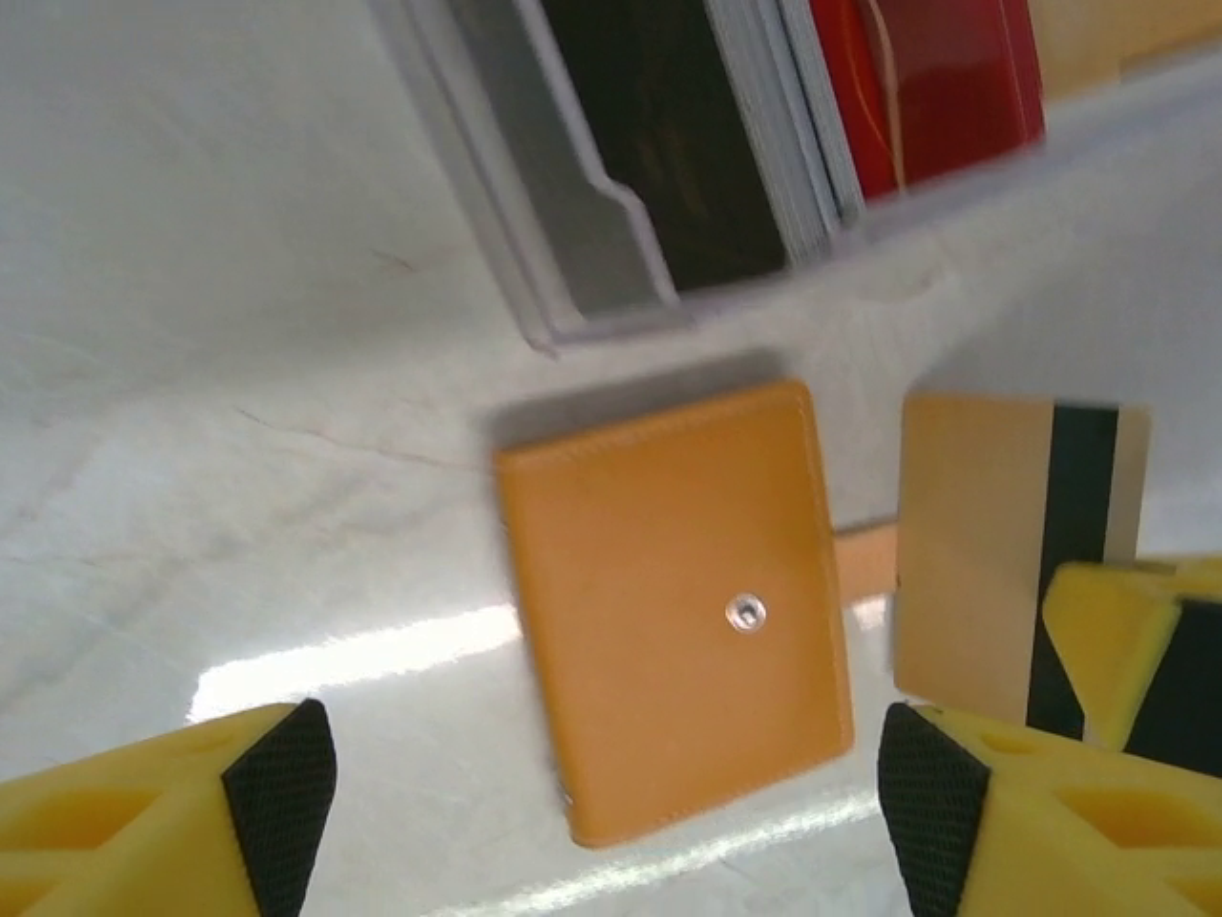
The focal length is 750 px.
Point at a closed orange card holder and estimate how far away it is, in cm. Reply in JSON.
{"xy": [669, 612], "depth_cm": 17.7}
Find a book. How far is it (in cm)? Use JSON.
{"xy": [764, 115], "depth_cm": 11.0}
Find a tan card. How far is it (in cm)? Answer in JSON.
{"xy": [1003, 554], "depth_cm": 18.4}
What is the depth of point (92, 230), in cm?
13.8
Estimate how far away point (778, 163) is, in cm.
11.2
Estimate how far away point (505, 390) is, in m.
0.166
